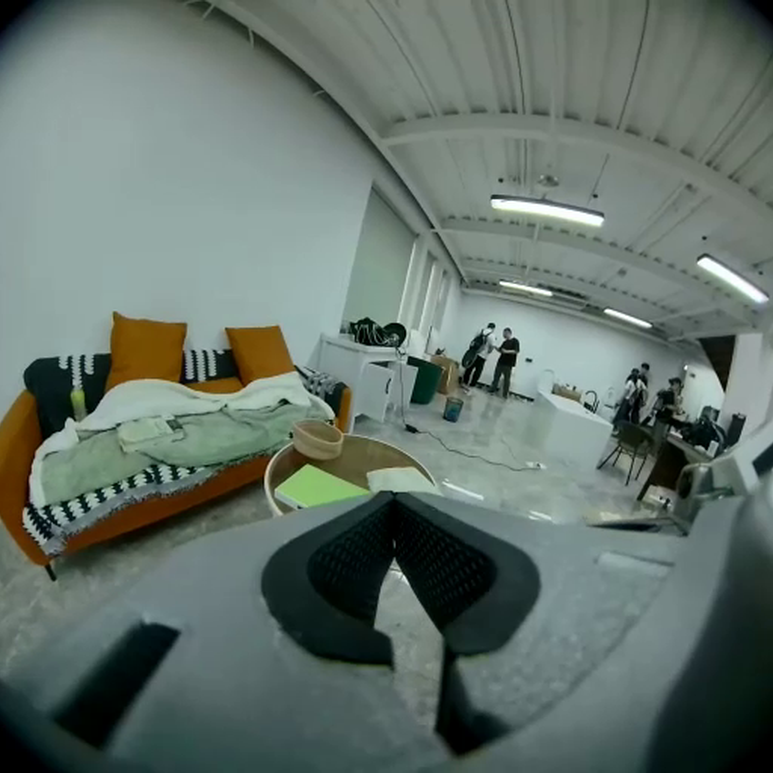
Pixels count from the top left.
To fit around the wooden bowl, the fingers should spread 18.7 centimetres.
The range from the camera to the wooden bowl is 77.9 centimetres.
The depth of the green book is 61.7 centimetres.
